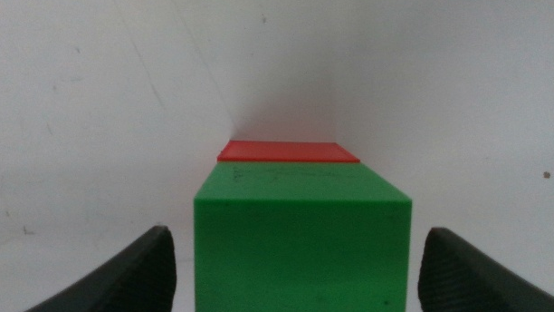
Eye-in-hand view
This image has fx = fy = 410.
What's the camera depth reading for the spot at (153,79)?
18.1 centimetres

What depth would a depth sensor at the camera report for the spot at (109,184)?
18.9 centimetres

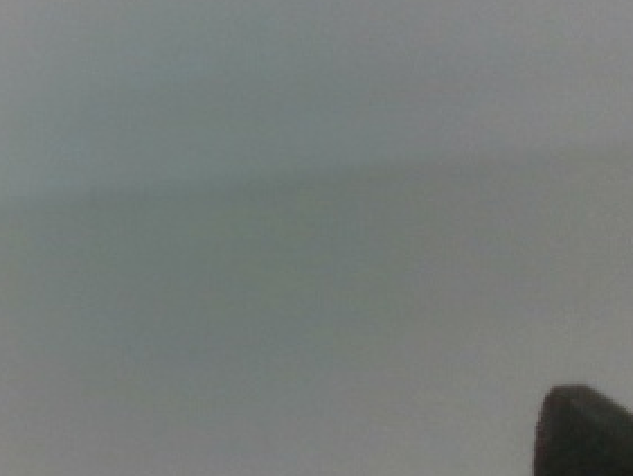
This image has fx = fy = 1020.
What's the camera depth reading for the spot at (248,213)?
61.7 centimetres

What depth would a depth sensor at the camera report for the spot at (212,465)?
42.0 centimetres

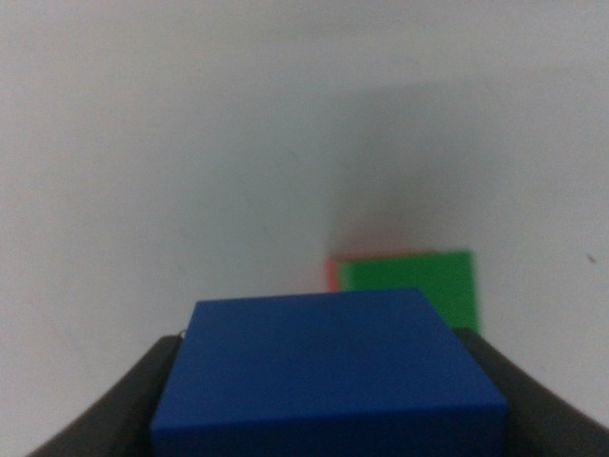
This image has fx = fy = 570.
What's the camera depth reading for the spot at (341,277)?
23.2 centimetres

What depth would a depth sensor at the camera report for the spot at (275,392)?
11.4 centimetres

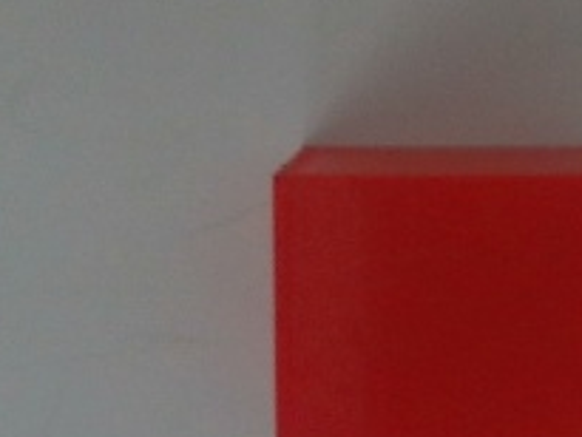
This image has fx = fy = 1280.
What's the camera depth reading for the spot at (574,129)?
21.1 centimetres

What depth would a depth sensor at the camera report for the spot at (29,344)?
22.3 centimetres

